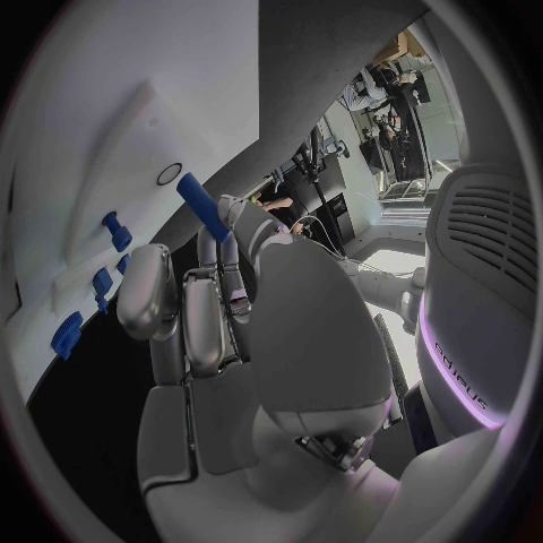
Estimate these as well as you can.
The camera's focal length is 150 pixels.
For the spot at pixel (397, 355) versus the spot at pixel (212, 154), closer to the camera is the spot at pixel (212, 154).
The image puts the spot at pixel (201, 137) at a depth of 8.9 centimeters.
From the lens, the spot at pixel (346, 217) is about 297.3 centimeters away.
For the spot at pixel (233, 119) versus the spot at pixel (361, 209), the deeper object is the spot at pixel (361, 209).
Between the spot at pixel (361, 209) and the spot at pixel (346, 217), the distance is 37.8 centimeters.
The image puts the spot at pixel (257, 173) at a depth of 42.7 centimeters.
